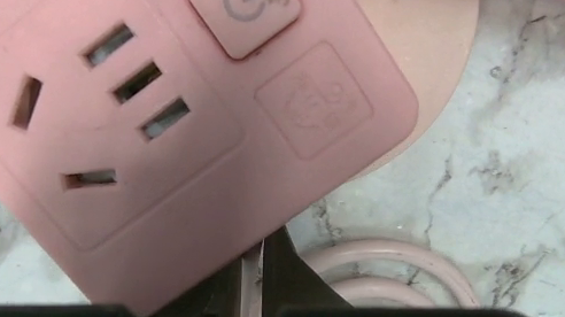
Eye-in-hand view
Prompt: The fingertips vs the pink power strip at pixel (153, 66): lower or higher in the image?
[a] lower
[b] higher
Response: [a]

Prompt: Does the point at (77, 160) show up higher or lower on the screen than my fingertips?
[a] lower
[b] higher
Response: [b]

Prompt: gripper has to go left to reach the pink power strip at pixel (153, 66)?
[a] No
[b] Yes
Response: [b]

